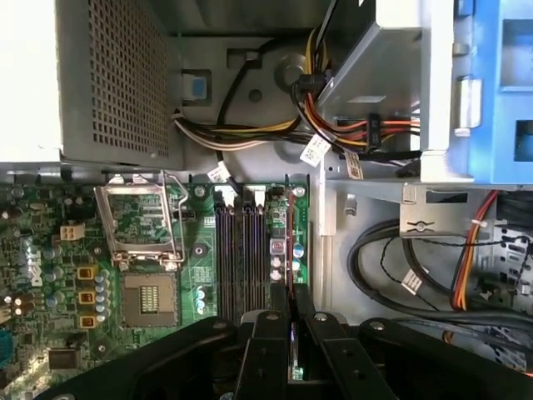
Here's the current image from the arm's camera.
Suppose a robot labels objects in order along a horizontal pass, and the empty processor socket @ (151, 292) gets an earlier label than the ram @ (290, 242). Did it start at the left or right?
left

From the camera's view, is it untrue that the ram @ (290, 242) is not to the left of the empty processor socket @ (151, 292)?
no

